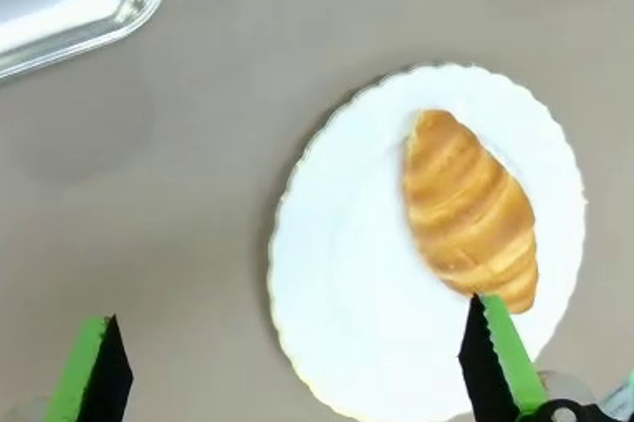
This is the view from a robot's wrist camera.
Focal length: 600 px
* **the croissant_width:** 2.8 inches
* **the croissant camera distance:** 12.1 inches
